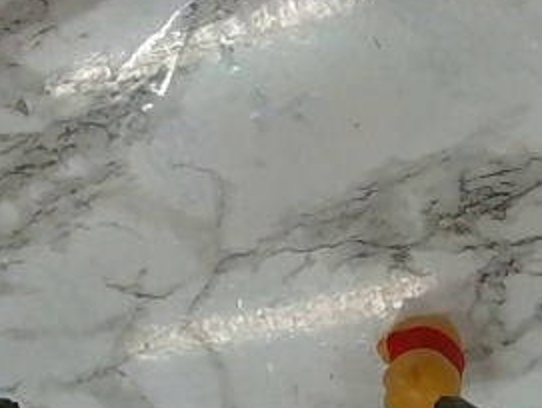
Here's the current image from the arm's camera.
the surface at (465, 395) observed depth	29.0 centimetres
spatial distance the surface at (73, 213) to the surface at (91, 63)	6.0 centimetres
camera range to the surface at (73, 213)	32.1 centimetres
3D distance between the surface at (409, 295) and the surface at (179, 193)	9.5 centimetres
